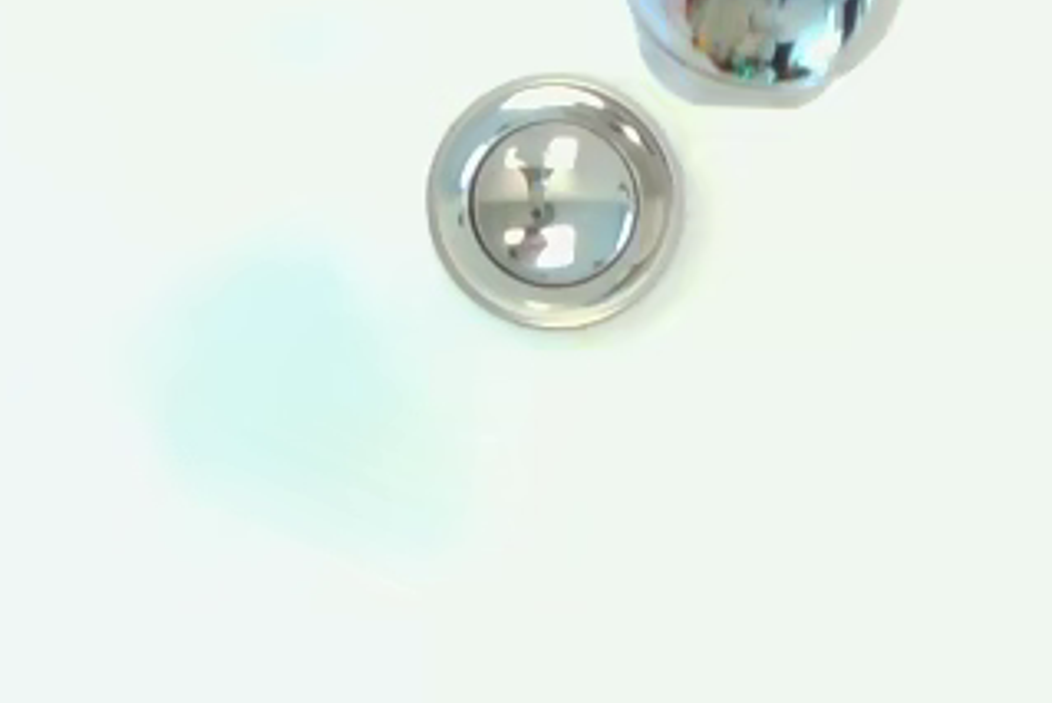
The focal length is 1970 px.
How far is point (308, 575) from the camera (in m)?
0.440
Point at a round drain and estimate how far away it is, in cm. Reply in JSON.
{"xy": [552, 183], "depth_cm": 43.8}
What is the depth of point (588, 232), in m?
0.437
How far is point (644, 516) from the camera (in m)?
0.436
